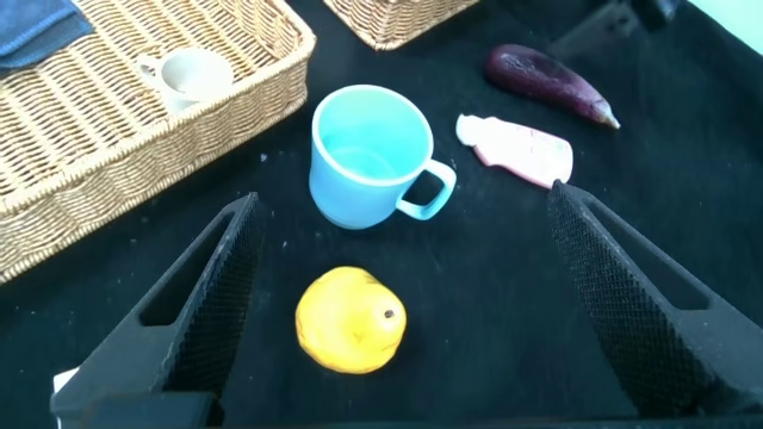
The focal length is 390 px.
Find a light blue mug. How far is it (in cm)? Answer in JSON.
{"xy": [372, 132], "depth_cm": 30.3}
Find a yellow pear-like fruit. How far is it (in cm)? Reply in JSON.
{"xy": [351, 311], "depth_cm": 22.9}
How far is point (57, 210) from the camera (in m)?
0.237
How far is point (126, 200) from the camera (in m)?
0.280
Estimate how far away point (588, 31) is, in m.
0.334
